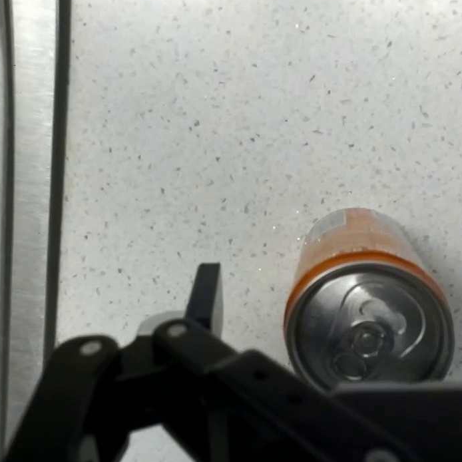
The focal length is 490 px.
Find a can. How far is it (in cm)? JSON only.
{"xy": [367, 317], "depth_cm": 15.9}
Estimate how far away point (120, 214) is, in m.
0.275
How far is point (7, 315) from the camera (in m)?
0.297
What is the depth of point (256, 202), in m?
0.262
